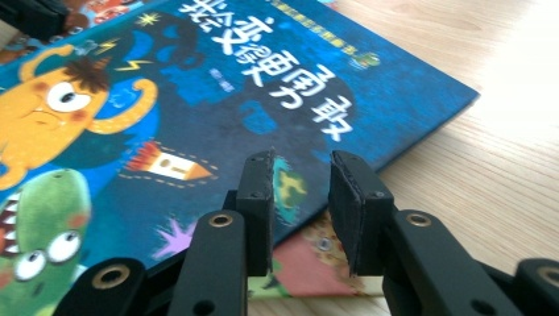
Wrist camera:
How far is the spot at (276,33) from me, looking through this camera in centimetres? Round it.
18

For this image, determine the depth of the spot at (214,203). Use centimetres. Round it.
12

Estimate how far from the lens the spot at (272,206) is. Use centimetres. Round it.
8

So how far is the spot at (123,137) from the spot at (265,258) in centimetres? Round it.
11

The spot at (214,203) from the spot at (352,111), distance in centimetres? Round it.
8

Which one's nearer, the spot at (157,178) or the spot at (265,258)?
spot at (265,258)

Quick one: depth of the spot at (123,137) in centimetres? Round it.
15

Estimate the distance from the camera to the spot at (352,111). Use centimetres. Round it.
14

